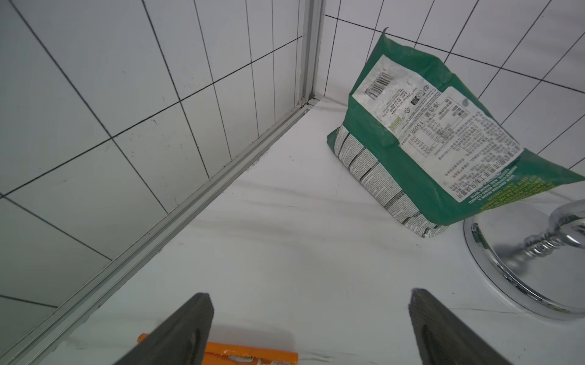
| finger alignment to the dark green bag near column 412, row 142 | 13.6 centimeters to the right, 1.7 centimeters up |
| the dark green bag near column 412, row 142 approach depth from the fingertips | 17.8 centimeters |
